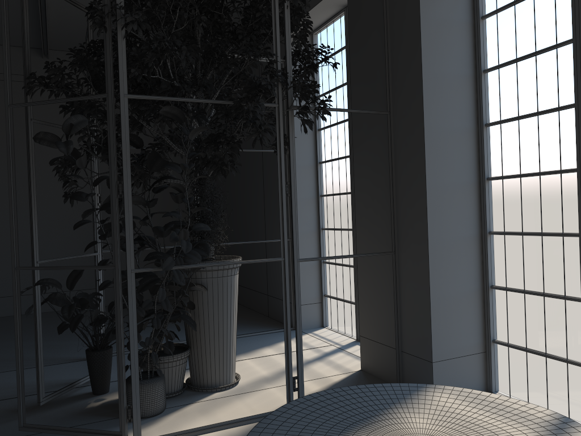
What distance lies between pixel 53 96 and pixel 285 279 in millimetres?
6560

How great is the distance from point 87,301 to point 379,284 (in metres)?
2.34

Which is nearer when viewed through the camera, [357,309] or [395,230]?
[395,230]

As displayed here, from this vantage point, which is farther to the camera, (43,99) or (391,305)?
(43,99)

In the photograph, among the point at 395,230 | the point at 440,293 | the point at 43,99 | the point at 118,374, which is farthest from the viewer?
the point at 43,99

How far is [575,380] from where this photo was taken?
10.9 ft

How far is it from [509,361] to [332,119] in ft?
11.2

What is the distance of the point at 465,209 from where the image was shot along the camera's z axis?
12.8ft

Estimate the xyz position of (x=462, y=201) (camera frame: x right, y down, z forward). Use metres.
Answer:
(1.33, -0.13, 3.89)

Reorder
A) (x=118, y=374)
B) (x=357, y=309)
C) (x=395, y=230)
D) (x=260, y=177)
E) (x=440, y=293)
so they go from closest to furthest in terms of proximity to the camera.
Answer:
(x=118, y=374) < (x=440, y=293) < (x=395, y=230) < (x=357, y=309) < (x=260, y=177)

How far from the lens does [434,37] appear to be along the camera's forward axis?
3792 millimetres

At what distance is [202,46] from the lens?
13.1ft

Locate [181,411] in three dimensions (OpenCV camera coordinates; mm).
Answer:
(-822, 1462, 3807)

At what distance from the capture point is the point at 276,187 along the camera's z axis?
6.77 meters

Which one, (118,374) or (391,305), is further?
(391,305)

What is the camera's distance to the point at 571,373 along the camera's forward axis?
3.35 m

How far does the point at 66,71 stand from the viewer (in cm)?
842

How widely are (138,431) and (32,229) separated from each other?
174 cm

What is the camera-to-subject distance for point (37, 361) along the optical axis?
3862 mm

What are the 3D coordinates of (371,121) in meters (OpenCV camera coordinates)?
(0.70, -0.83, 4.35)

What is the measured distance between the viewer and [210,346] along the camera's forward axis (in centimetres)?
421

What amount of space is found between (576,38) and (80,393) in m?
4.60

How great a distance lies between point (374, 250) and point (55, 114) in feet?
21.0
